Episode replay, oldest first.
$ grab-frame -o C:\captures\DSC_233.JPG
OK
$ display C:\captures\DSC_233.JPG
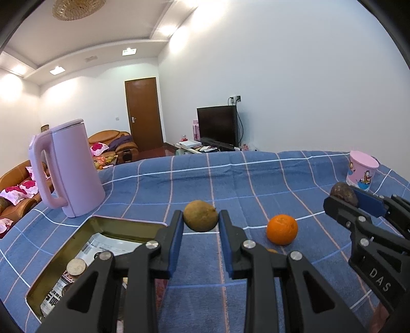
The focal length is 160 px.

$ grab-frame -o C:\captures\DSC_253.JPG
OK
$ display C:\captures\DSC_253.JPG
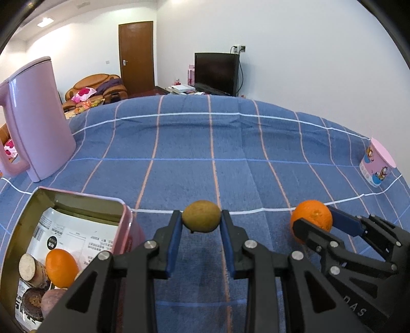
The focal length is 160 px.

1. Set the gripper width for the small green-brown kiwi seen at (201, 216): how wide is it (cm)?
2.8
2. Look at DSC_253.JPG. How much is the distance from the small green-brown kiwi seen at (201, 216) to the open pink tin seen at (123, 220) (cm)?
5.7
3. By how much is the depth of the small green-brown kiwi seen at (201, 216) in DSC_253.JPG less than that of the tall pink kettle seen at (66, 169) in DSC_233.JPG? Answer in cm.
14.0
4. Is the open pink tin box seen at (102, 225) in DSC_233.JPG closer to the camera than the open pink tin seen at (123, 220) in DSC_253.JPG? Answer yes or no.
no
